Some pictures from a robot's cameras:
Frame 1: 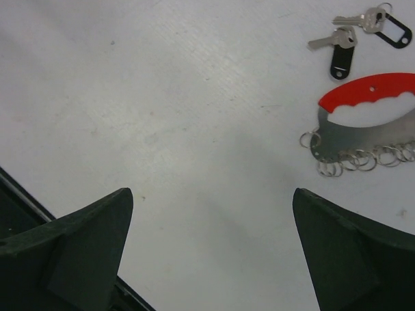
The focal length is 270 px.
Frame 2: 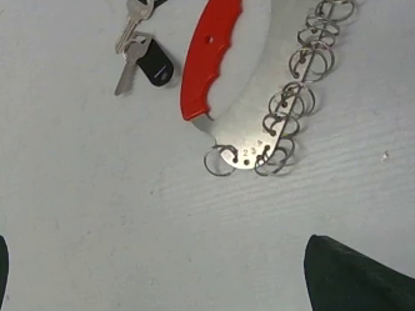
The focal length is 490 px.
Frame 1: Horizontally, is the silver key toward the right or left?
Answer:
right
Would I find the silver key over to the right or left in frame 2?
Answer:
left
